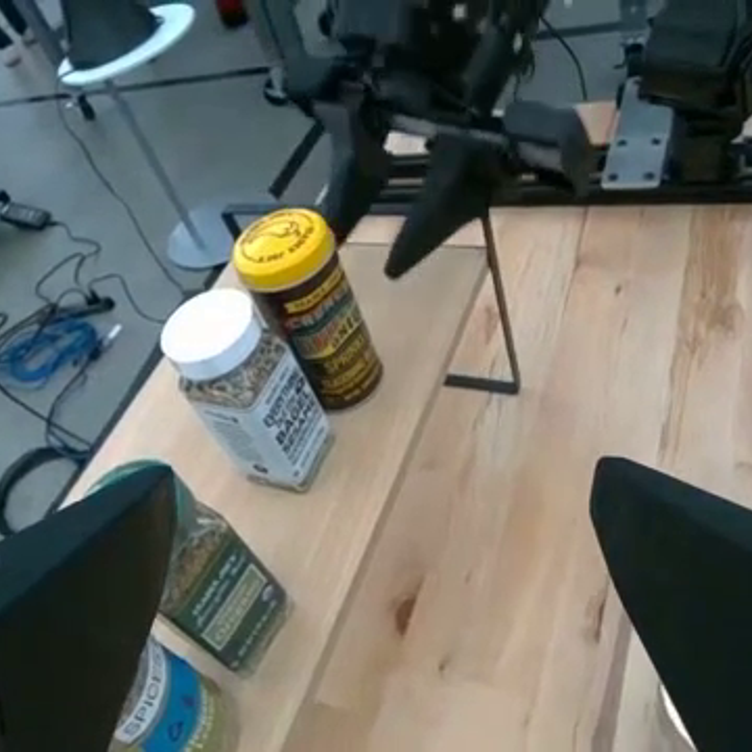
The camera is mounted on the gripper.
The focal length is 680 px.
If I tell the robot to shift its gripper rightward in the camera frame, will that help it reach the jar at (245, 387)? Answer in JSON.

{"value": "no"}

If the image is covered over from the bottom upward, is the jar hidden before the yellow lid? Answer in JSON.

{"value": "yes"}

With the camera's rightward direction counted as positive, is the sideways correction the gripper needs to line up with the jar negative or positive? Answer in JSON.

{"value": "negative"}

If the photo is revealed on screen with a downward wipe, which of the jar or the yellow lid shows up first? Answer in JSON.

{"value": "the yellow lid"}

